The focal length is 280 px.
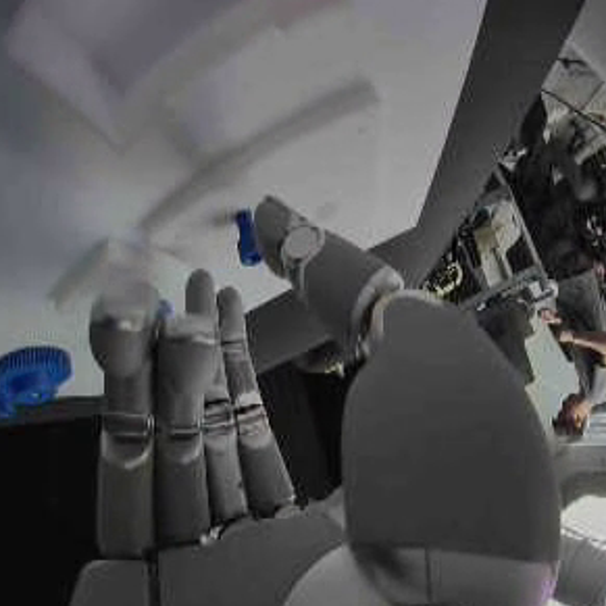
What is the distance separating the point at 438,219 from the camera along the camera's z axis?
0.858 ft

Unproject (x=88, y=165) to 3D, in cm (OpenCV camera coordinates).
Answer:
(-7.4, -4.1, 7.8)

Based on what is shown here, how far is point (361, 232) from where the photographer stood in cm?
21.6

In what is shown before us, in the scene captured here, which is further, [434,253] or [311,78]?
[434,253]

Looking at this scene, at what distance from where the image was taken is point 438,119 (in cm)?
12.9

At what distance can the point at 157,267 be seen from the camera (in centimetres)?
14.4

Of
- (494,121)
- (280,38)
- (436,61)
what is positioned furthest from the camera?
(494,121)

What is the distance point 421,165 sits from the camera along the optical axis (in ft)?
0.540

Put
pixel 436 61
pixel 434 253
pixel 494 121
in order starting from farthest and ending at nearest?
1. pixel 434 253
2. pixel 494 121
3. pixel 436 61

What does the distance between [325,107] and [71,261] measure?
125 millimetres

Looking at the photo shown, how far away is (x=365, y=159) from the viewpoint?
0.454ft

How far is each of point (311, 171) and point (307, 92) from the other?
38 mm

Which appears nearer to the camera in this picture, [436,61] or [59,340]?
[436,61]

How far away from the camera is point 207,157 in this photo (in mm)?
103

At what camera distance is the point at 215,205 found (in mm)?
120

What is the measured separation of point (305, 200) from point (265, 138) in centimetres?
4.7

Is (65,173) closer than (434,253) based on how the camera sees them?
Yes

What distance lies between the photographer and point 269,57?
7.8 cm

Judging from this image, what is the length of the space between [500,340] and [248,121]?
1.465m

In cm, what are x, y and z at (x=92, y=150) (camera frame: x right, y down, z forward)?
(-6.9, -4.3, 7.4)

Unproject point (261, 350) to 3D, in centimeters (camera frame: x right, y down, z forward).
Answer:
(-7.4, 6.7, 48.6)

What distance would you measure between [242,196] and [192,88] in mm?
51

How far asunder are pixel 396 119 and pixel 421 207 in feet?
0.358
